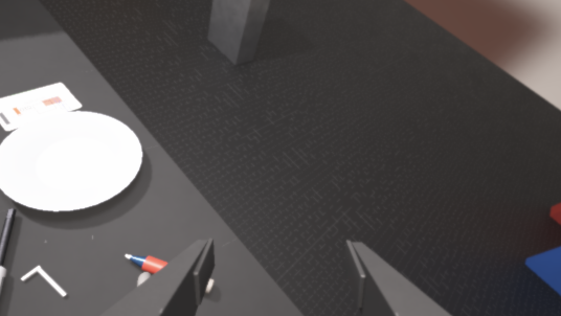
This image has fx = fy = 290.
What's the distance to the hex key at (47, 279) from the camera position?
A. 0.38 m
B. 0.27 m
C. 0.54 m
D. 0.77 m
Answer:
B
What's the distance to the card at (32, 106) from the camera position?
A. 0.77 m
B. 0.38 m
C. 0.18 m
Answer:
B
What's the distance to the plate at (67, 161) from the camera position?
A. 0.34 m
B. 0.16 m
C. 1.51 m
D. 0.72 m
Answer:
A
What's the distance to the surface at (447, 253) from the camera position?
A. 1.51 m
B. 4.37 m
C. 2.57 m
Answer:
A
What's the distance to the surface at (486, 306) from the camera position?
A. 2.23 m
B. 3.58 m
C. 1.39 m
D. 0.87 m
Answer:
C
What's the distance to the surface at (487, 298) from the camera position?
A. 3.09 m
B. 0.30 m
C. 1.42 m
D. 0.65 m
Answer:
C
Estimate the camera's range to the surface at (290, 108).
A. 0.86 m
B. 1.81 m
C. 0.41 m
D. 3.83 m
Answer:
B
Quick one: the surface at (355, 162) nearer the lens than the surface at (385, 255)?
A. Yes
B. No
Answer:
B
